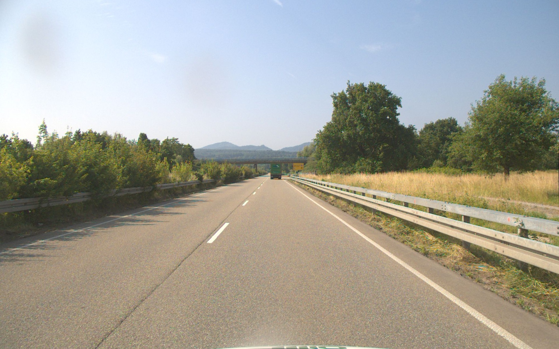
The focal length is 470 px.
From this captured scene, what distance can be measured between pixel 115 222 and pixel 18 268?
7242mm

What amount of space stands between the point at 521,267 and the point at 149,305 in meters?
5.19

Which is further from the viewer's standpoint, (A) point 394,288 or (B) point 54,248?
(B) point 54,248

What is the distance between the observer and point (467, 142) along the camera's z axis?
30970mm

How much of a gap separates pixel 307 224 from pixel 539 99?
24.7 metres

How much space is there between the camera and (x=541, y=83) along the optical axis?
109ft

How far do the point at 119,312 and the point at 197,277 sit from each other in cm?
187

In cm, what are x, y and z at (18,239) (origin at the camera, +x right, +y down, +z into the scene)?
(-664, 161, 1174)

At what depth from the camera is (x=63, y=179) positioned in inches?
539

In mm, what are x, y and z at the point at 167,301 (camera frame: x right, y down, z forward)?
(-1404, 1497, 5678)

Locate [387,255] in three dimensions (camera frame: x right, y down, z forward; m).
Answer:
(1.98, 1.53, 9.03)

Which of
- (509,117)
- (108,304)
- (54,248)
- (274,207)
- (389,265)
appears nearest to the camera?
(108,304)

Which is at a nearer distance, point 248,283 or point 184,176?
point 248,283

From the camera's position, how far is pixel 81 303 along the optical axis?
5584 mm

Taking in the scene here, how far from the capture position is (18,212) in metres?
12.5

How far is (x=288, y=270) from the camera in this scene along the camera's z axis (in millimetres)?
7495

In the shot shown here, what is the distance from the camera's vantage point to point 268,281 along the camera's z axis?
6.78 meters

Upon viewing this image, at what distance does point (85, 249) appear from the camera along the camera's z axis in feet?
31.2

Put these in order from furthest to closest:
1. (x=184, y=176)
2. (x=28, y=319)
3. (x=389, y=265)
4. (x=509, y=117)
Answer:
(x=184, y=176)
(x=509, y=117)
(x=389, y=265)
(x=28, y=319)

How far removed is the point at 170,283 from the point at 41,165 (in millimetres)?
9260

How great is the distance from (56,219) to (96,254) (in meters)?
7.17

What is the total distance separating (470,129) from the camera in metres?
31.6

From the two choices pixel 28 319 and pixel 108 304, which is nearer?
pixel 28 319
